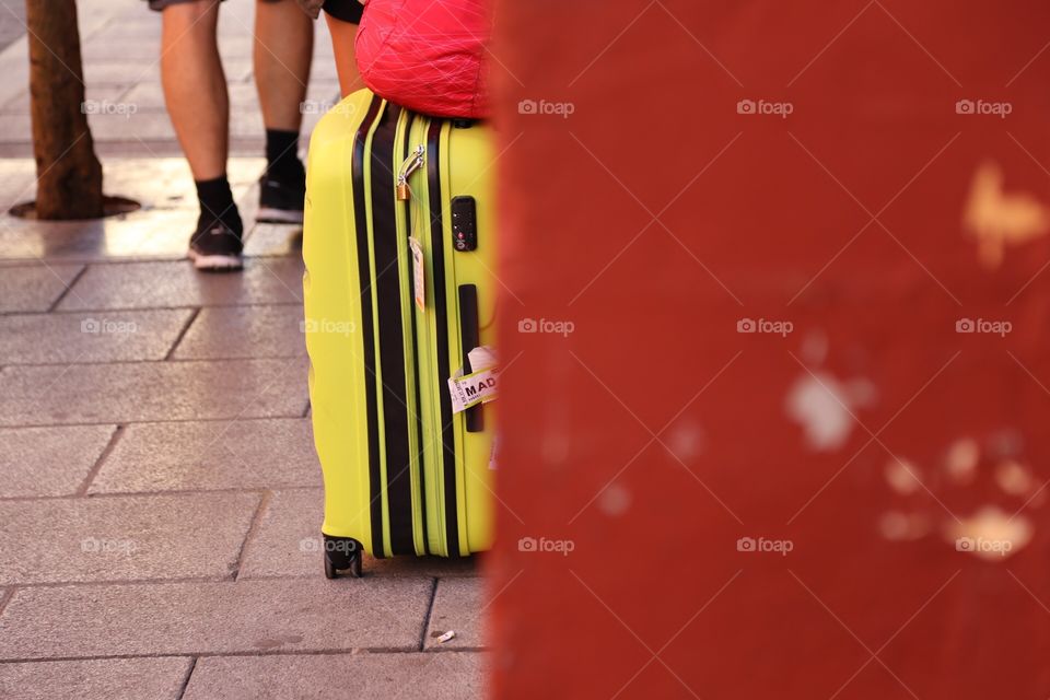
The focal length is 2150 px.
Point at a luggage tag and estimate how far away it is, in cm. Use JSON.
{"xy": [418, 272], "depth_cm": 310.7}
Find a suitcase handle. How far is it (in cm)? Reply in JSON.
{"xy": [470, 345], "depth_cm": 316.2}
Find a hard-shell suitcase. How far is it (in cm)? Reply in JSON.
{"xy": [401, 329], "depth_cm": 316.5}
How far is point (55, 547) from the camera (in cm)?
348.0
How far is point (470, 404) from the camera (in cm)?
317.2
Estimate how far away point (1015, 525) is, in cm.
190.2
